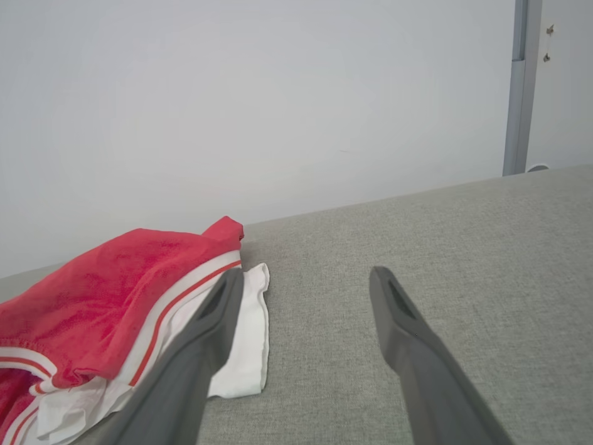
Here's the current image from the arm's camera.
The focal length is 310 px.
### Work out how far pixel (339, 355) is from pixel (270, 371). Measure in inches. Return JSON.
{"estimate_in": 1.9}

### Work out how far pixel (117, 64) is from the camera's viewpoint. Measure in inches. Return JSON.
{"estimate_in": 16.4}

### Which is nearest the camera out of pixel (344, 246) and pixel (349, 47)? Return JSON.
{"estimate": "pixel (344, 246)"}

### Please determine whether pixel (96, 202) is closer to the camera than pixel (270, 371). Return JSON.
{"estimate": false}

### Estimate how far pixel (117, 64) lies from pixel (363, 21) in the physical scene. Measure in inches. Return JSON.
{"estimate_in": 13.1}

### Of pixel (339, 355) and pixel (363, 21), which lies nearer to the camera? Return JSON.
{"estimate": "pixel (339, 355)"}

